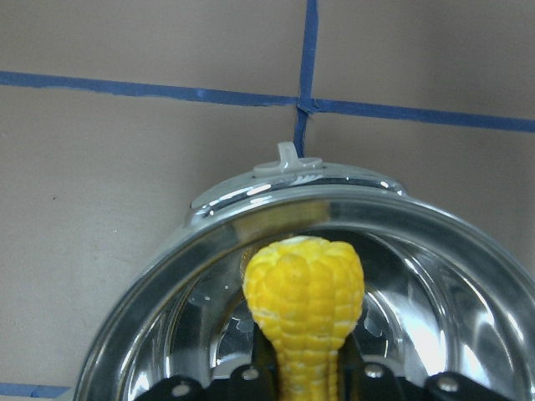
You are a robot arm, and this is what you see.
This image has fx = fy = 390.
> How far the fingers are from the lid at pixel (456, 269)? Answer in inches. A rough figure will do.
3 in in a straight line.
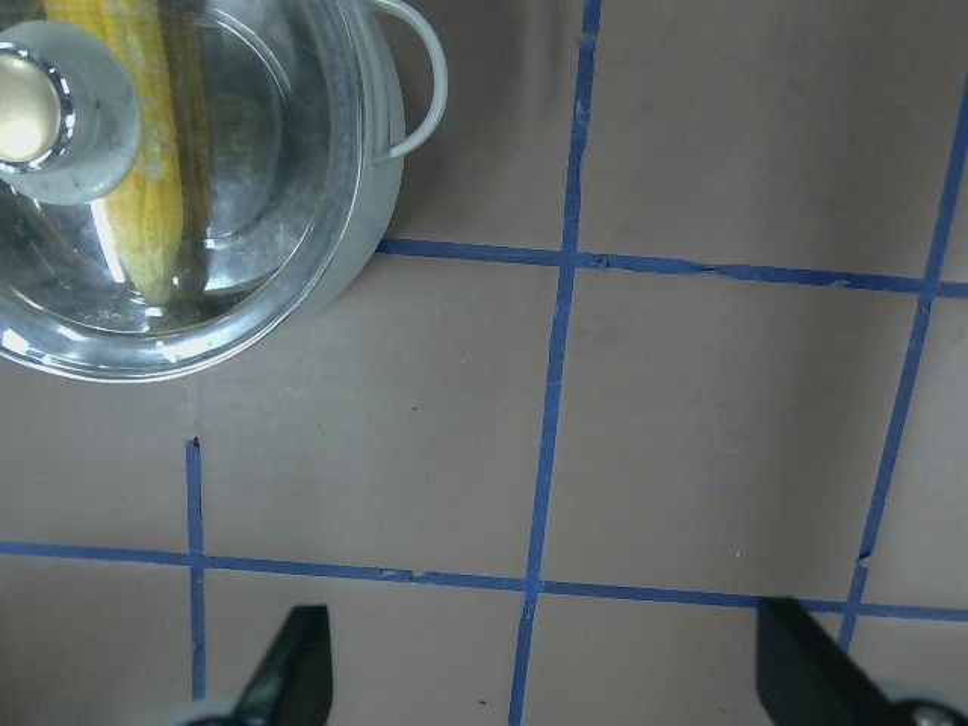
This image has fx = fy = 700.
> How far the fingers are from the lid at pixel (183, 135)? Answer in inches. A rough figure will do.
12 in in a straight line.
